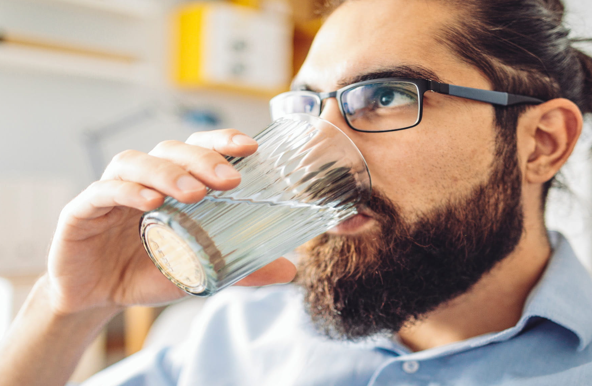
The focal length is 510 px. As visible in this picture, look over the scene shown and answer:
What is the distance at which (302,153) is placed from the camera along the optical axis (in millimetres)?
624

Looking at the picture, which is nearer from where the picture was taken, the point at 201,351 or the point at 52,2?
the point at 201,351

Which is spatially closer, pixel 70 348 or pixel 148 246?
pixel 148 246

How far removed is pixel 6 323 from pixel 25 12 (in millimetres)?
1364

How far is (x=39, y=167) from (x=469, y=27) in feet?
6.88

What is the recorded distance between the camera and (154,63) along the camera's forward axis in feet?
8.94

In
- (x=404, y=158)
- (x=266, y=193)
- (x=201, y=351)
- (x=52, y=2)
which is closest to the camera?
(x=266, y=193)

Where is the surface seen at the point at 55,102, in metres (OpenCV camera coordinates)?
(-1.11, -0.42, 2.36)

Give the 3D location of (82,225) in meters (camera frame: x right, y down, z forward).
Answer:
(-0.30, 0.05, 0.72)

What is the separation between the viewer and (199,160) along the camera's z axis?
547 millimetres

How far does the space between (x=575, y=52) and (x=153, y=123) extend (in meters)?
2.20

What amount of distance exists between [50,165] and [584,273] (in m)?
2.25

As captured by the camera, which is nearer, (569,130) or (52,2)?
(569,130)

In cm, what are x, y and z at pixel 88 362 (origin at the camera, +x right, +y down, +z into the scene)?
(-75, 61, 185)

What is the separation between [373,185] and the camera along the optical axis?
0.77 meters

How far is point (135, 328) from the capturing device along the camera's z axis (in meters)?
2.15

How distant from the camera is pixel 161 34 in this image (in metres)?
2.76

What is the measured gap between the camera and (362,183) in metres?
0.69

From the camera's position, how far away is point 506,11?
89 cm

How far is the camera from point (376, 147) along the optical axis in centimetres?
78

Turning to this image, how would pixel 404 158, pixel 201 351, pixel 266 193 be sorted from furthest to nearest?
pixel 201 351 → pixel 404 158 → pixel 266 193

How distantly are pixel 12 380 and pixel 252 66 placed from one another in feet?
7.37

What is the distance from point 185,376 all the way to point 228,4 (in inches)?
87.7
